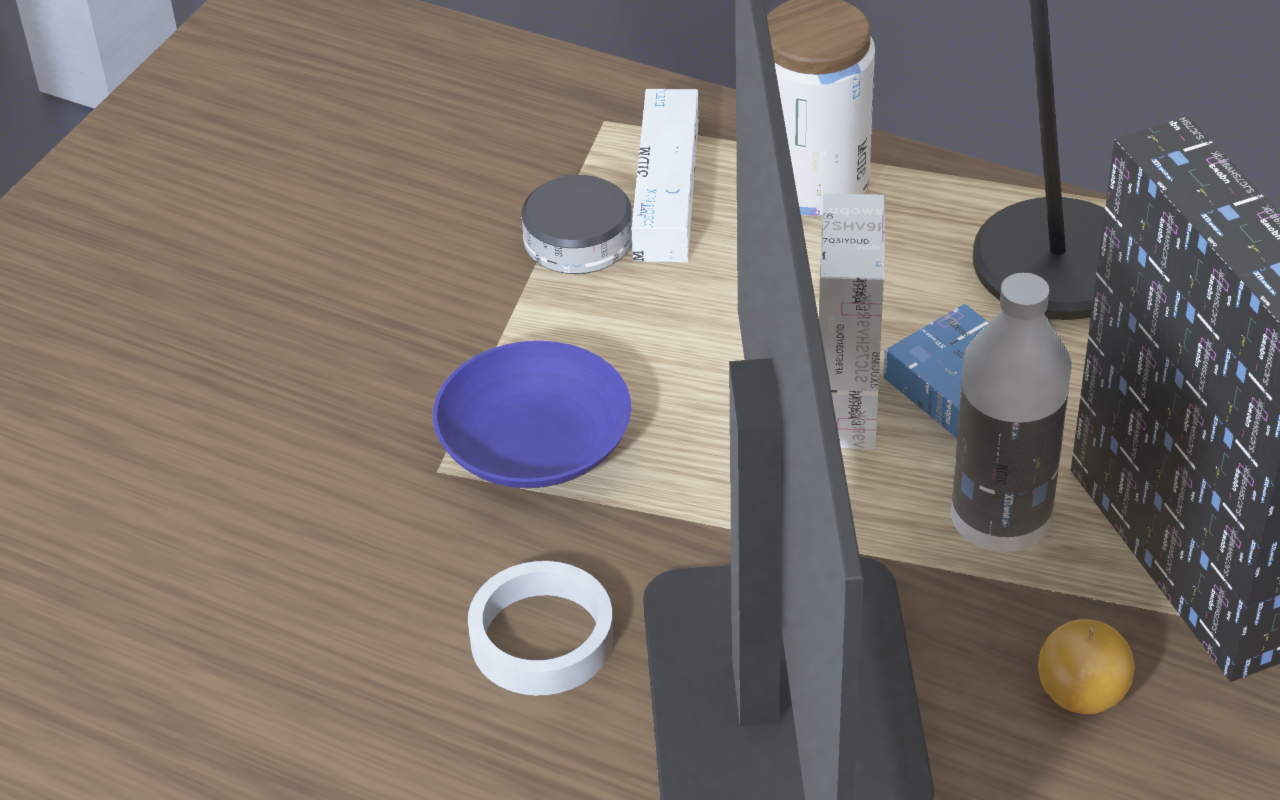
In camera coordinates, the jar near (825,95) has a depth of 1.83 m.
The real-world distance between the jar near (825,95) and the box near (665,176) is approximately 0.15 m.
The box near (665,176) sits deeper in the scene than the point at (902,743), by 0.36 m.
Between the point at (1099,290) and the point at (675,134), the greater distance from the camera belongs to the point at (675,134).
